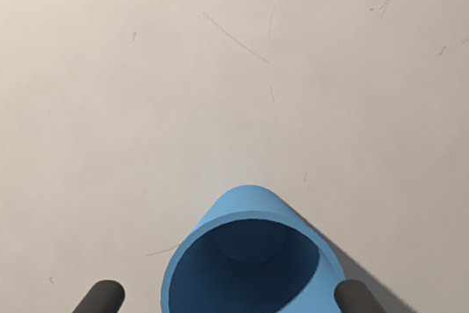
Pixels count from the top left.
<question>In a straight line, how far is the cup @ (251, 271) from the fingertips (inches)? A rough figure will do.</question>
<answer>Something like 4 inches.</answer>
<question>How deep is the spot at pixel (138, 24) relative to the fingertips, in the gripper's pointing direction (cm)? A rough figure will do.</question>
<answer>10 centimeters in the pointing direction.</answer>
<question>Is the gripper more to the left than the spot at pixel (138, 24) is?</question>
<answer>no</answer>
